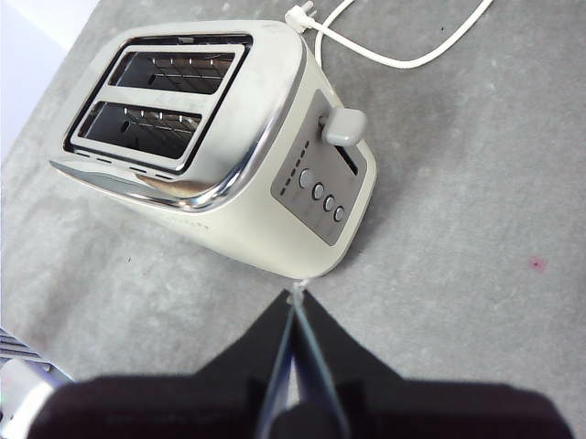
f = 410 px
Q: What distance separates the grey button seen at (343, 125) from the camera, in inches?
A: 11.3 inches
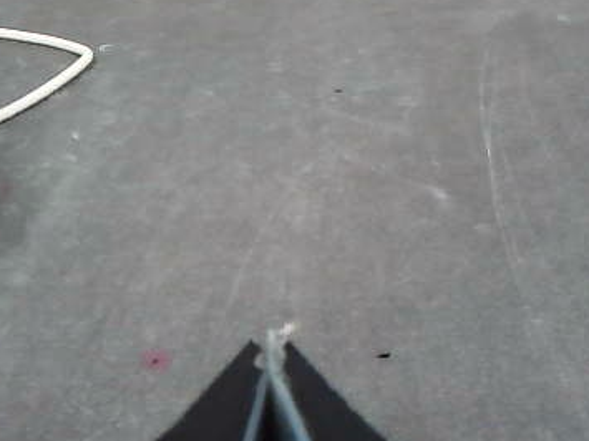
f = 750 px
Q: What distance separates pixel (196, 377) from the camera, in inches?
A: 11.2 inches
